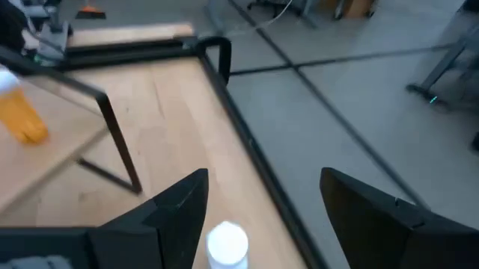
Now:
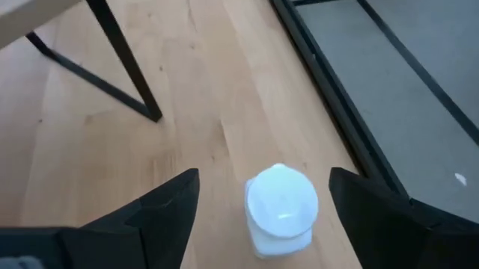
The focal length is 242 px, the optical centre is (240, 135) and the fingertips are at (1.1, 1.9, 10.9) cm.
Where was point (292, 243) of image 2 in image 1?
out of view
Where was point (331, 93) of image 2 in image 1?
[265, 171]
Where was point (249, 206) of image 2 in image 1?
[209, 249]
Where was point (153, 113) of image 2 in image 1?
[136, 187]
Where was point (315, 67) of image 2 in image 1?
[253, 150]
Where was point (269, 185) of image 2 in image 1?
[220, 235]
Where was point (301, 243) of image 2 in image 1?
out of view
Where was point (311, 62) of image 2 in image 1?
[250, 146]
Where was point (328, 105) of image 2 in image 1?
[265, 181]
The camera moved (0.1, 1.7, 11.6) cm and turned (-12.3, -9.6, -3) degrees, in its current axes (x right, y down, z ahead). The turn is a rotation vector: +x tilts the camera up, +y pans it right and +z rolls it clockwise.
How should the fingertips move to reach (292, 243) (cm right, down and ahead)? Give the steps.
Same point in image 1: out of view, so can't triangulate
Depth ~ 13.5 cm
Right of the camera = (x - centre x) * depth / focal length = (292 - 240) * 13.5 / 242 = 2.9 cm
Down from the camera = (y - centre y) * depth / focal length = (243 - 135) * 13.5 / 242 = 6.0 cm
Offset = (right, down, depth) - fingertips = (2.9, 6.0, 13.5) - (1.1, 1.9, 10.9) = (1.8, 4.1, 2.6) cm
Would the fingertips close on that exact spot? no
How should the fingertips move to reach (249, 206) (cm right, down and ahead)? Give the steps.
Same point in image 1: (209, 249)
Lens distortion: small, but the shift is too small to rely on once the turn is undone
Depth ~ 13.0 cm
Right of the camera = (x - centre x) * depth / focal length = (249 - 240) * 13.0 / 242 = 0.5 cm
Down from the camera = (y - centre y) * depth / focal length = (206 - 135) * 13.0 / 242 = 3.8 cm
Offset = (right, down, depth) - fingertips = (0.5, 3.8, 13.0) - (1.1, 1.9, 10.9) = (-0.6, 1.9, 2.1) cm
Would the fingertips close on that exact spot? no
